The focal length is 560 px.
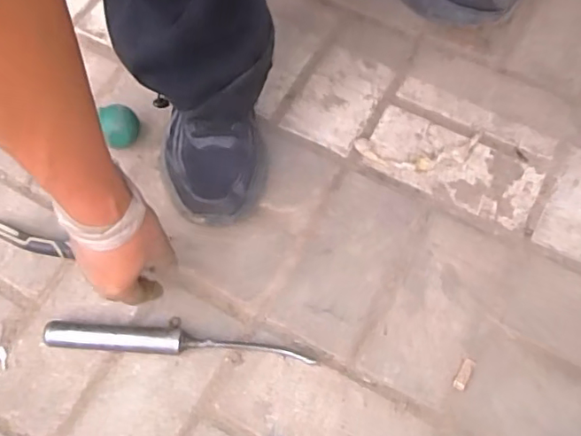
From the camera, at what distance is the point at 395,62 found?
0.691 m

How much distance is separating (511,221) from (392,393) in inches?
8.69

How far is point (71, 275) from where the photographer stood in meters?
0.566

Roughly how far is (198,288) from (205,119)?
0.170 m

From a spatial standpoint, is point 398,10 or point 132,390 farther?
point 398,10

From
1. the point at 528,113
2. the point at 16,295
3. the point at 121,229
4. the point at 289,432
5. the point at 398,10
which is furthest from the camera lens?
the point at 398,10

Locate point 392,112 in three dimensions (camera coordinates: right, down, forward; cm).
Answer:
(11.8, -12.2, 65.2)

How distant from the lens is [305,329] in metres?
0.547

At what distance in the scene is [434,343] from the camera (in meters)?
0.546

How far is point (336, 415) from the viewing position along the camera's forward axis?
0.517 m

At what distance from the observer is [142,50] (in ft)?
1.712

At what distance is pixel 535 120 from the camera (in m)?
0.640

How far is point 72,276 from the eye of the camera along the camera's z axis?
0.565 meters

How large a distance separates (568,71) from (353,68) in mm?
250

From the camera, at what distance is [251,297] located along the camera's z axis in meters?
0.561

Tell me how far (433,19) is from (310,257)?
1.152 ft

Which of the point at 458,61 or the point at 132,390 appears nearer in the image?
the point at 132,390

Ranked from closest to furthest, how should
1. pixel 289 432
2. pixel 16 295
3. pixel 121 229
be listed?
pixel 121 229 → pixel 289 432 → pixel 16 295

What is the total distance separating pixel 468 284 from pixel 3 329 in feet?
1.527

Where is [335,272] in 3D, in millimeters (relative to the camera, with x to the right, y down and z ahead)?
(46, 56, 580)

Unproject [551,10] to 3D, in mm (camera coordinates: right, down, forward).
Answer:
(325, -259, 715)

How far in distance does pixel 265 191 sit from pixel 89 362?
249 millimetres

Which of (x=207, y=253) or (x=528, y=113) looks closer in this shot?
(x=207, y=253)
